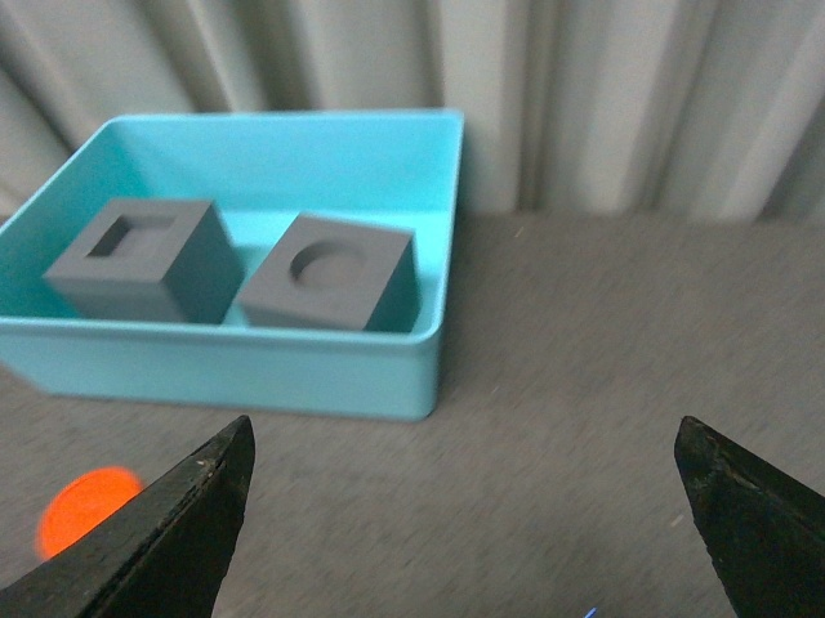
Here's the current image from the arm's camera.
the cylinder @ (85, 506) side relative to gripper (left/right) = left
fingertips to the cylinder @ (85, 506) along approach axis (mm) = 86
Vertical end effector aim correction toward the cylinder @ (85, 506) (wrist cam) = down
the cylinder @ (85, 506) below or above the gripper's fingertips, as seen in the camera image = below
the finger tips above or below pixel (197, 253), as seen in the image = below
